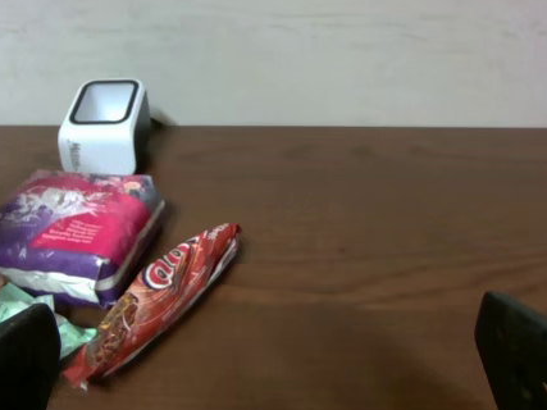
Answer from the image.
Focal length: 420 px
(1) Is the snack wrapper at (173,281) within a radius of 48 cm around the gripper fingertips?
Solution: Yes.
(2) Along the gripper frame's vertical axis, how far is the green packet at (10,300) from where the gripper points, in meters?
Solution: 0.119 m down.
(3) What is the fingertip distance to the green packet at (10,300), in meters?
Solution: 0.259 m.
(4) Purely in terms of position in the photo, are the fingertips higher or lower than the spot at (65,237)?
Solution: Lower.
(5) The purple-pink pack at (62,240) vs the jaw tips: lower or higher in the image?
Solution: Higher.
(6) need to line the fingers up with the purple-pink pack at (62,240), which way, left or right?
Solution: Left.
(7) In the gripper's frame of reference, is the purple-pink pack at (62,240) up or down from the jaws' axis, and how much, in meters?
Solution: 0.090 m down.
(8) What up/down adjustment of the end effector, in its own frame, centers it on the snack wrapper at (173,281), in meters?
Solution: 0.116 m down.
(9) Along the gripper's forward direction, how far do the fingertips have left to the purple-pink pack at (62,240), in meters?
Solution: 0.184 m.
